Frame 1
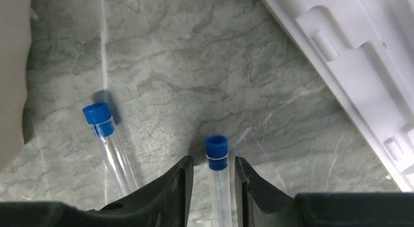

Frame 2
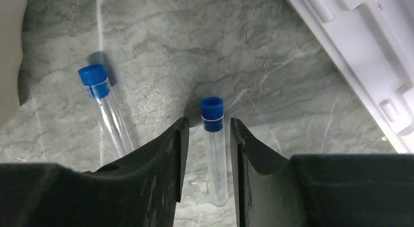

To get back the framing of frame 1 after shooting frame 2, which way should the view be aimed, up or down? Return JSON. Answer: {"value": "up"}
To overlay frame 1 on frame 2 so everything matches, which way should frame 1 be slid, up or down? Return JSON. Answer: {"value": "up"}
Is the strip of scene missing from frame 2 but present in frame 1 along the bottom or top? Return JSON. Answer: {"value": "top"}
